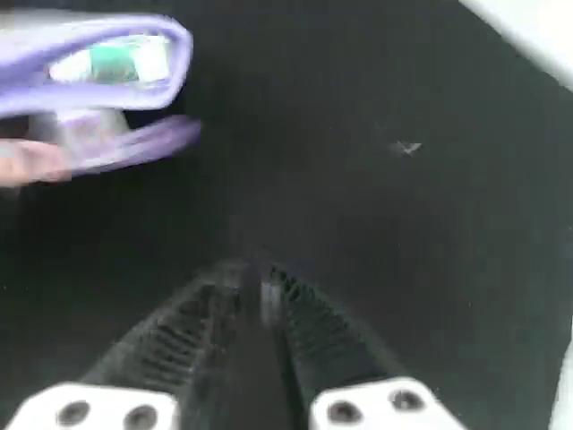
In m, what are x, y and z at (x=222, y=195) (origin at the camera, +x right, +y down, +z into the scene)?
(-0.041, -0.010, 0.279)

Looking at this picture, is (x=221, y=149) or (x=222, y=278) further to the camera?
(x=221, y=149)

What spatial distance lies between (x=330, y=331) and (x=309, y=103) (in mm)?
233

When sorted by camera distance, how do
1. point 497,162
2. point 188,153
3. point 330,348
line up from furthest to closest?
point 497,162
point 188,153
point 330,348

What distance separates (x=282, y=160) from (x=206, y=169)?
0.184 feet

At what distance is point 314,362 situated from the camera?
91 mm

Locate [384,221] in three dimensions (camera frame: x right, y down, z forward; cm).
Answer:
(8.1, 0.9, 31.7)

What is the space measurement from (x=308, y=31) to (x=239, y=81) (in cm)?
8.9

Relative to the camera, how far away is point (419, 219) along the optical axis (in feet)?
1.077

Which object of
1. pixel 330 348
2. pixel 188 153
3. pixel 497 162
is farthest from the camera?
pixel 497 162

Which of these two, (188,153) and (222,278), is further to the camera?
(188,153)

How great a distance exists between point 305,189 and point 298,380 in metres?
0.221

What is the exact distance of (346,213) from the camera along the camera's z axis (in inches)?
12.13

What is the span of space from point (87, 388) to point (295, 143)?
0.242m

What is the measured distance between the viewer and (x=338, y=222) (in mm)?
305

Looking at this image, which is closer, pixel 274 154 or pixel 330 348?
pixel 330 348

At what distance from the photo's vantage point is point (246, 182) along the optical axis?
0.286 meters

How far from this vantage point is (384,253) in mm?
313

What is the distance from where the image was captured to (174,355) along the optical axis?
0.304ft

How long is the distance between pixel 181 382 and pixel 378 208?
254mm

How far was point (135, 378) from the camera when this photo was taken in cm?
8.4

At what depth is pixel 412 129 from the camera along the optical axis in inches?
14.20

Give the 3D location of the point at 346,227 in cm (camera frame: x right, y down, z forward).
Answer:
(4.9, 1.3, 30.6)
